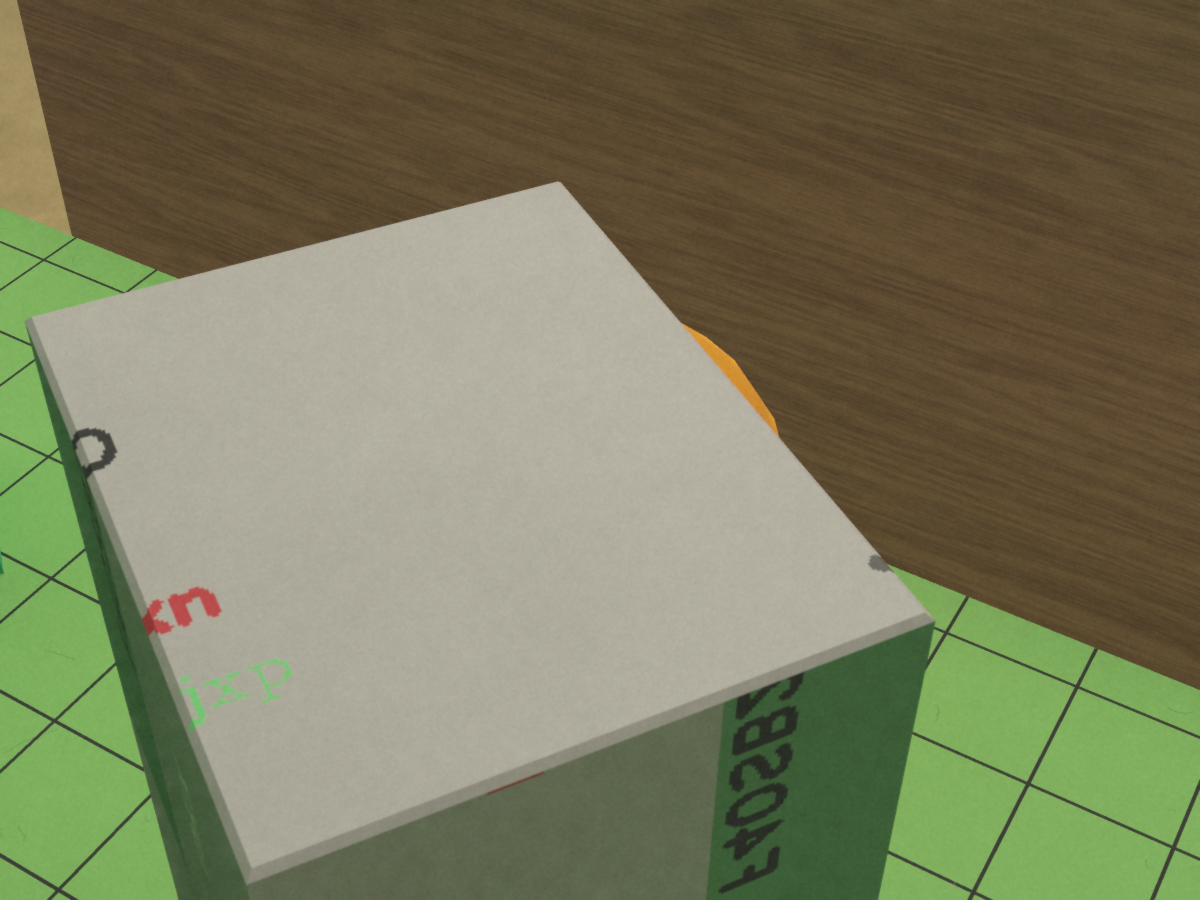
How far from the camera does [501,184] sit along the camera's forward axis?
0.54m

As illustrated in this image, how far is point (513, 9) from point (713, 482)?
350mm

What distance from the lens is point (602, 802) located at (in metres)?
0.16

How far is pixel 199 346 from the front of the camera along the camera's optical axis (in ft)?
0.63

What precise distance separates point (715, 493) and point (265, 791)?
0.181ft

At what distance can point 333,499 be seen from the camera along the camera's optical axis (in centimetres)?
17.4

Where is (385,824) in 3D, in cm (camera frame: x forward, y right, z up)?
(14.5, -1.8, -3.2)

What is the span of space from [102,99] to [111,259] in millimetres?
206

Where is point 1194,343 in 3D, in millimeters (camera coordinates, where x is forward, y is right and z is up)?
(446, 154, 28)

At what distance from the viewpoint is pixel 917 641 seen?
0.540 ft

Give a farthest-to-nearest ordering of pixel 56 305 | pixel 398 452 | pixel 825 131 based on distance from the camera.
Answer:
pixel 825 131 > pixel 56 305 > pixel 398 452

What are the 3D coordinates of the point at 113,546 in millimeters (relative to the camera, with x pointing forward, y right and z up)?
(170, -48, -10)

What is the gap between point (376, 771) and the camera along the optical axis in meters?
0.15

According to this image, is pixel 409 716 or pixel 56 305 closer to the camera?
pixel 409 716

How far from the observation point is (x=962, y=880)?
11.95 inches

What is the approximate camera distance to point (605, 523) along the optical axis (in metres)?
0.17

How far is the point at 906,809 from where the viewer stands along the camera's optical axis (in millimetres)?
315

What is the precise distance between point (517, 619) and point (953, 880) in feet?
0.55

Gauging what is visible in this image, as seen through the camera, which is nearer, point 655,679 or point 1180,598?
point 655,679

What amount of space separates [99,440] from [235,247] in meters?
0.47

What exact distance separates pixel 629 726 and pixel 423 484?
0.04 metres

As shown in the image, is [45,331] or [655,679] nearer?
[655,679]

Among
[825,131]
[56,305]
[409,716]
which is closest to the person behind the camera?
[409,716]
